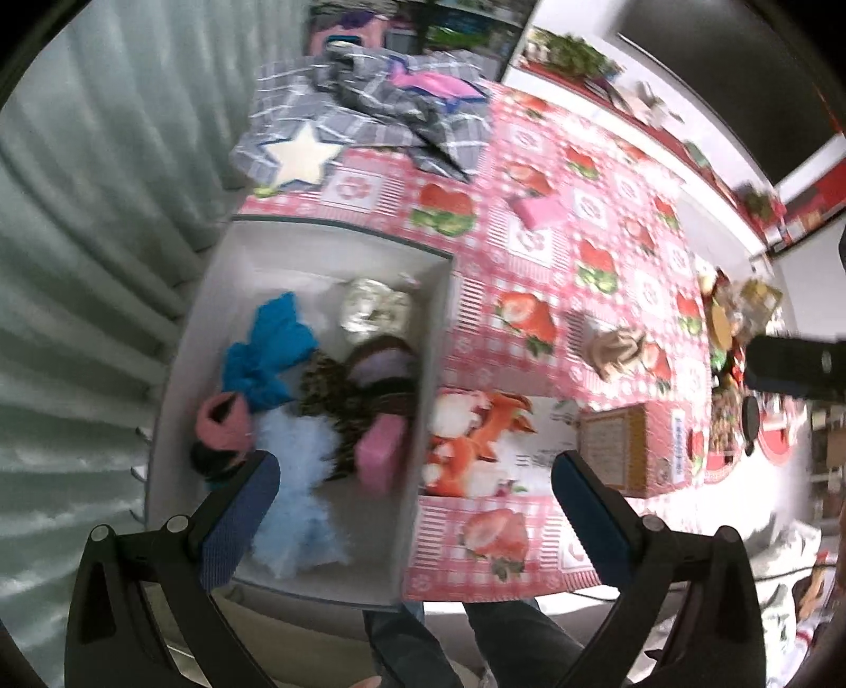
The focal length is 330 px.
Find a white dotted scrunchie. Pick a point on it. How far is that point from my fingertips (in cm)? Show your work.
Where the fingertips would meet: pixel (414, 445), depth ~ 13.1 cm
White dotted scrunchie: pixel (373, 310), depth ~ 29.5 cm
Ahead = object depth - fingertip depth = 29.5 - 13.1 = 16.4 cm
Right of the fingertips ~ -3.8 cm
Down from the fingertips ~ -8.1 cm
Distance = sqrt(ahead**2 + right**2 + down**2) = sqrt(16.4**2 + (-3.8)**2 + (-8.1)**2) = 18.7 cm
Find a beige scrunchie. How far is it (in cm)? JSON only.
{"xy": [616, 347], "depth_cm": 31.7}
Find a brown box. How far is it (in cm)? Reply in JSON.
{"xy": [619, 450], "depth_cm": 22.4}
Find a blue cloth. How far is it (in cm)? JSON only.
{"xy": [273, 344], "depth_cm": 27.1}
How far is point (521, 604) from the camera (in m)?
0.418
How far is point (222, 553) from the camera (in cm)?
6.5
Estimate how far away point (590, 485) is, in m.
0.083
